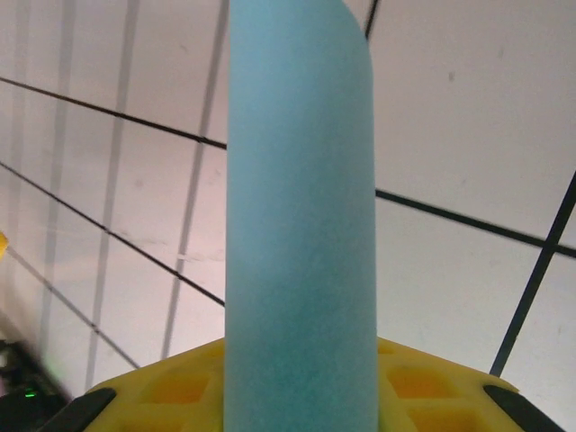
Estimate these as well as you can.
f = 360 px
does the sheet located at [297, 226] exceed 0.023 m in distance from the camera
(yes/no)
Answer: Yes
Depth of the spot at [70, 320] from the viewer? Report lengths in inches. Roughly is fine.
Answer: 14 in from the camera.
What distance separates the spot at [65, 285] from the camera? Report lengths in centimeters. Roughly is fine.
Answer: The spot at [65, 285] sits about 37 cm away.
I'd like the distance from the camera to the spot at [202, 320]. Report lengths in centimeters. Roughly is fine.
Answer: About 25 cm from the camera.
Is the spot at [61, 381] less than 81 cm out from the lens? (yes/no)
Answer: Yes
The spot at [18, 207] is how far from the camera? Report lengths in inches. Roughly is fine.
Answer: Somewhere near 16 in.
